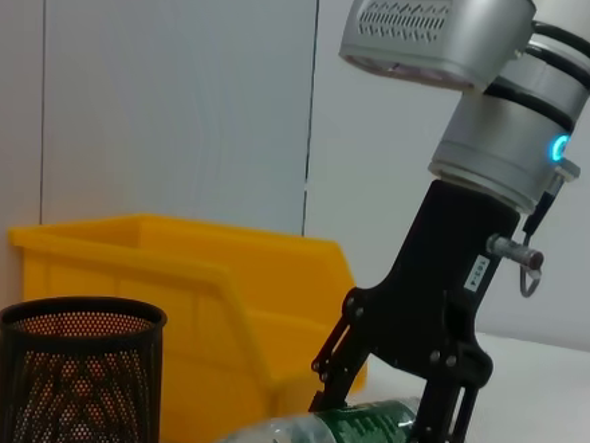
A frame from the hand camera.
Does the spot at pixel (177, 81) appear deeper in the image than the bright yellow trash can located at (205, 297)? Yep
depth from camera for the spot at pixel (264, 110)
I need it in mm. Looks like 822 mm.
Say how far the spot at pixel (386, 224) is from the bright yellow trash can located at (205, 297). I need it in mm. Around 433 mm, point to point.
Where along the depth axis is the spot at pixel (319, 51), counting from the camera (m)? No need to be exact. Somewhere near 0.89 m.
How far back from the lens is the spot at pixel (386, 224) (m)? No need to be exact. I'd say 0.88 m.
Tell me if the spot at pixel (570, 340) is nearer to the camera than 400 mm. Nope
